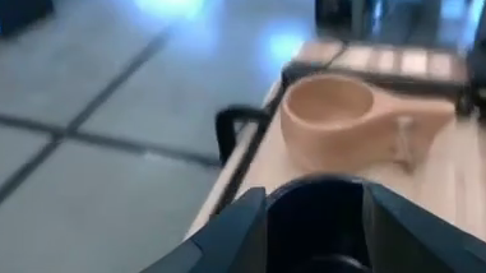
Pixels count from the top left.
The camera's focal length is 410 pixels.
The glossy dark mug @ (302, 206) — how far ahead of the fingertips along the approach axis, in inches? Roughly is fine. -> 6
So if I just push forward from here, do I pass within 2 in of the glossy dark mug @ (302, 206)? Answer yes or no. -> No.
